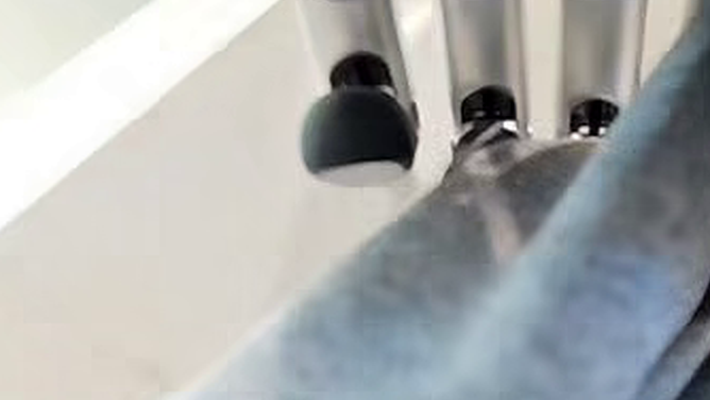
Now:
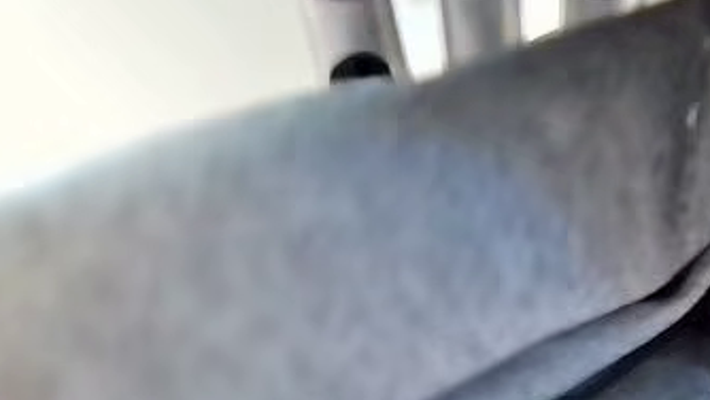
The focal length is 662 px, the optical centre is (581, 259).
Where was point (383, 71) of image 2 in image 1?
on the gripper
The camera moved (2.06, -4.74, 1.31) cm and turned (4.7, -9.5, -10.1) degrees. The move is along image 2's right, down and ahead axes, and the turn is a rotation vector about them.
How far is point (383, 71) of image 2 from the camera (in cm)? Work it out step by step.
Match in image 1: it moves with the camera, so can't triangulate
Depth ~ 12.2 cm
